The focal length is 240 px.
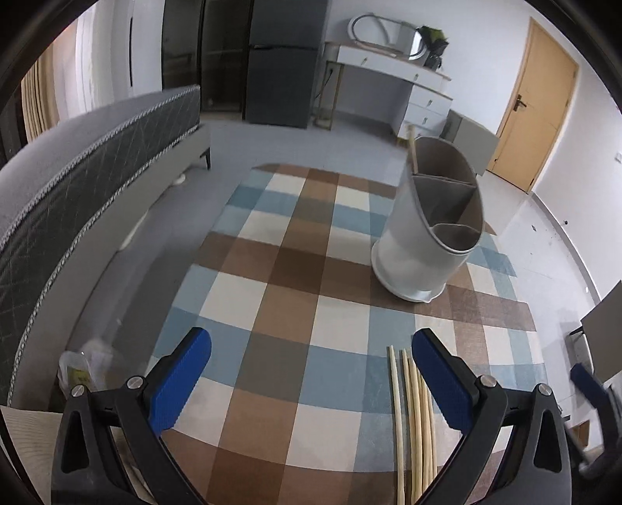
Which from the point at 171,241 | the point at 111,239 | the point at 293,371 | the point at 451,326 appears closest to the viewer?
the point at 293,371

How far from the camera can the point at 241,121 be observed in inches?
62.38

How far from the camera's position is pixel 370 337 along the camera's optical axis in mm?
255

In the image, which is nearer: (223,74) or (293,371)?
(293,371)

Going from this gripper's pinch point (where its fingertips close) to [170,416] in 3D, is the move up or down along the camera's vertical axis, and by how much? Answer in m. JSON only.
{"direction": "down", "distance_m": 0.019}

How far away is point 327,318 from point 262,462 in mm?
169

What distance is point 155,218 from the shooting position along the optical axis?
0.805 m

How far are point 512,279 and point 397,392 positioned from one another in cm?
36.5

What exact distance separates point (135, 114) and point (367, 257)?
31.24 inches

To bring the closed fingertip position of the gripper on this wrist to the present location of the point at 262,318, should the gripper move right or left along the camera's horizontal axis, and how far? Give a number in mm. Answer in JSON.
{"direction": "left", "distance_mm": 52}

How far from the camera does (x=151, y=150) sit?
1.993 ft

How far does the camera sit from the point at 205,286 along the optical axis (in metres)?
0.265

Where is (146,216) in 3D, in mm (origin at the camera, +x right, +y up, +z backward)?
(-670, 197, -800)

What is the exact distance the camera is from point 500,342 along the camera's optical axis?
26.4 cm

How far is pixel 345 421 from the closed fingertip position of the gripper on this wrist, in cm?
13.4

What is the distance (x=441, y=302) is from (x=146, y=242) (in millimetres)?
896

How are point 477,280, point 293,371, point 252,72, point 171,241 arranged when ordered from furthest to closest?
point 252,72
point 171,241
point 477,280
point 293,371

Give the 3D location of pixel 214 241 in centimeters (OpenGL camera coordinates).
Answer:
(-13.3, 3.3, -31.2)

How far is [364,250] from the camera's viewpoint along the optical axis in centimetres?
34.1

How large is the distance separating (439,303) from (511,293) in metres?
0.201

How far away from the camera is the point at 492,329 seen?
27.7 centimetres

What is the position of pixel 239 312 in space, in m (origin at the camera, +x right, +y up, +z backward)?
(-0.078, -0.052, -0.252)

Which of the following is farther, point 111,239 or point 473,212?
point 111,239

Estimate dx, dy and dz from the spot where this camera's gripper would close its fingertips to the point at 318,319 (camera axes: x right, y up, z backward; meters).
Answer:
(0.009, -0.025, -0.130)

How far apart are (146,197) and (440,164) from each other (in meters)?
0.811

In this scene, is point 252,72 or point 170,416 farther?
point 252,72

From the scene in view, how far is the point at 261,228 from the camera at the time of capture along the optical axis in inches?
13.39
